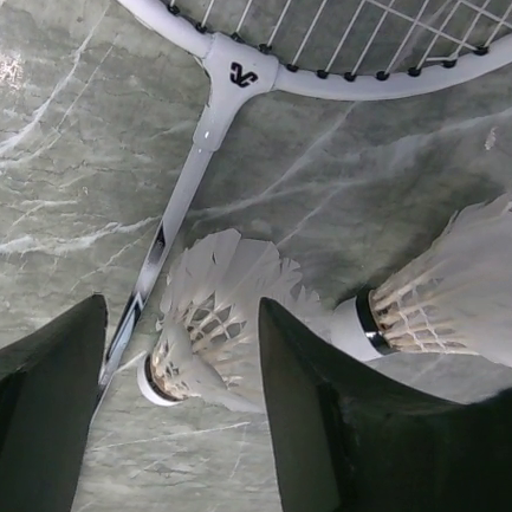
is the gripper right of the shuttlecock at pixel (479, 295)
No.
